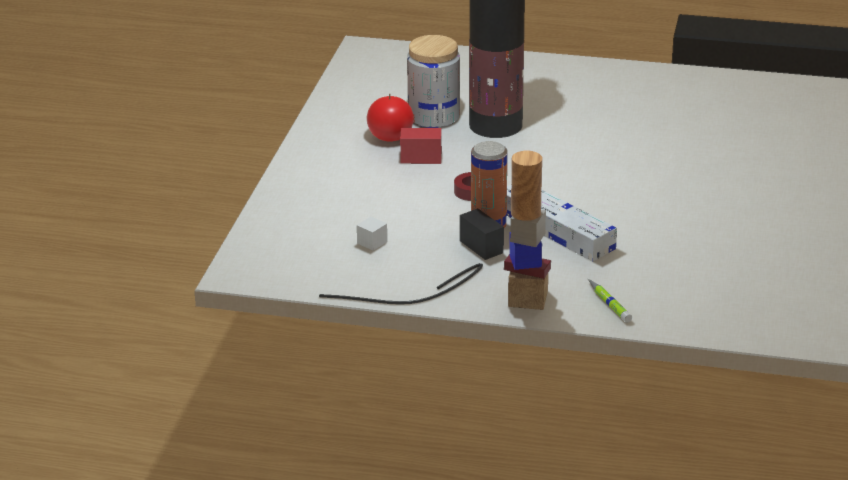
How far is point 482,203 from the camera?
268.1 cm

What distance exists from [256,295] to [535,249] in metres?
0.404

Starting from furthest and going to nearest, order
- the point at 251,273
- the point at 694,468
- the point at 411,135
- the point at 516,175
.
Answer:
the point at 694,468
the point at 411,135
the point at 251,273
the point at 516,175

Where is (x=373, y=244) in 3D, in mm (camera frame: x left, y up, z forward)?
(74, -7, 2673)

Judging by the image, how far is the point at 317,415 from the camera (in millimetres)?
3329

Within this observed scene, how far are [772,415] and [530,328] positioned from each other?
3.162 ft

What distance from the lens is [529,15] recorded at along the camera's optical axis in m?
4.775

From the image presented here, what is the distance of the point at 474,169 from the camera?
2.662m

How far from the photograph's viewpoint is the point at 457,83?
9.753 feet

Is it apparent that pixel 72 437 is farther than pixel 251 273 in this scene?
Yes

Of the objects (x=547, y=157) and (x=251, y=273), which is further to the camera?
(x=547, y=157)

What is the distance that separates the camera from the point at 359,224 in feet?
8.793

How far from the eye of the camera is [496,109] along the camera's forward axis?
2.937 m

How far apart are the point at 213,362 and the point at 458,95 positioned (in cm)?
81.6

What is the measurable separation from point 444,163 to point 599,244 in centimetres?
36.3

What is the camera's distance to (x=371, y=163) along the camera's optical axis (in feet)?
9.510

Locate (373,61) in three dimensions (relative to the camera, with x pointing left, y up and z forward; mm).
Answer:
(89, 314, 3207)
